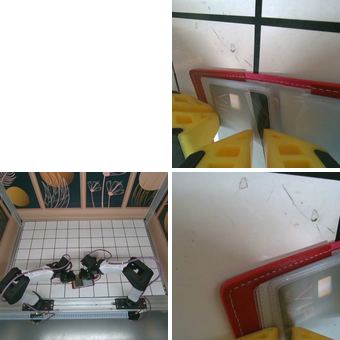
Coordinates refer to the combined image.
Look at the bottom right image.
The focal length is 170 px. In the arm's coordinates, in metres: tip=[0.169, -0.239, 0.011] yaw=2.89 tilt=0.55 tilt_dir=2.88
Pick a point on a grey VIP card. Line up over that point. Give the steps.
Grey VIP card: pixel (316, 296)
Spot straight below the gripper: (283, 335)
Gap right in the image ≈ 0.020 m
Gap up in the image ≈ 0.019 m
Image right, in the arm's axes = (cos(yaw), sin(yaw)) = (cos(2.89), sin(2.89)) = (-0.969, 0.249)
Image up, in the arm's axes = (-sin(yaw), cos(yaw)) = (-0.249, -0.969)
Move = gap right × image right + gap up × image up = 0.020 × (-0.969, 0.249) + 0.019 × (-0.249, -0.969) = (-0.024, -0.013) m
Goal = tip + move = (0.169, -0.239) + (-0.024, -0.013) = (0.145, -0.252) m
Length of the move = √((-0.024)² + (-0.013)²) = 0.027 m
Lined up before moving (within 0.02 m)? 0.027 ≥ 0.02, so no
